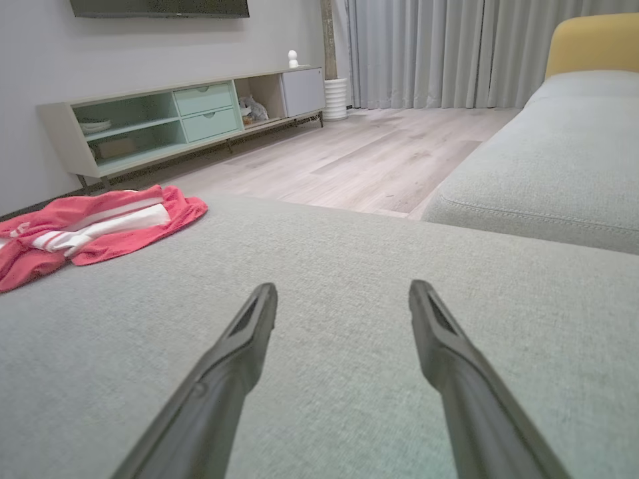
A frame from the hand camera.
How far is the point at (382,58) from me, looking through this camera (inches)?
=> Depth: 139.3 in.
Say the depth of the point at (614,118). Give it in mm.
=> Roughly 744 mm from the viewpoint.
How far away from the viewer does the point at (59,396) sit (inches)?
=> About 8.4 in.
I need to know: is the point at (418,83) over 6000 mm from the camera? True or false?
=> False
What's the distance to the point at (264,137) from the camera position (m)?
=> That's 2.938 m.
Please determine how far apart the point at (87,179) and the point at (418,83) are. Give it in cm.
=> Approximately 304.0 cm.
